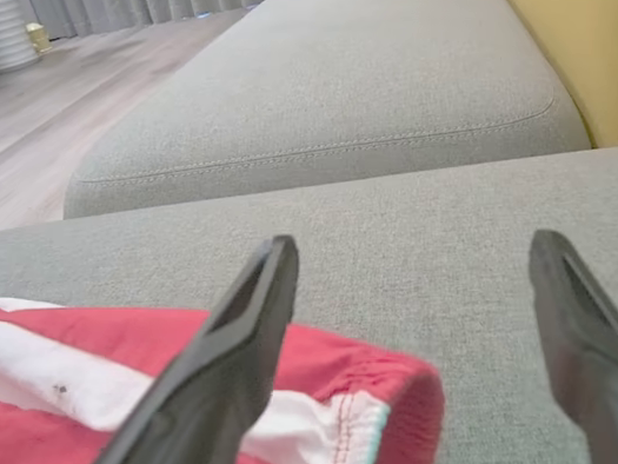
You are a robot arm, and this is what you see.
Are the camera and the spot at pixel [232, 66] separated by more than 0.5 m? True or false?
True

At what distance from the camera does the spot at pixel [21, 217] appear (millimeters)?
1515 mm

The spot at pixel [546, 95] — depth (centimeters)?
54.7 cm

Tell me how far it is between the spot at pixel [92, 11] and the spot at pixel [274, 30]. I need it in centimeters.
342.9 cm

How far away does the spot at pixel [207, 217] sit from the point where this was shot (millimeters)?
393 mm

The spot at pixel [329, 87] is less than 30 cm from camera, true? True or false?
False

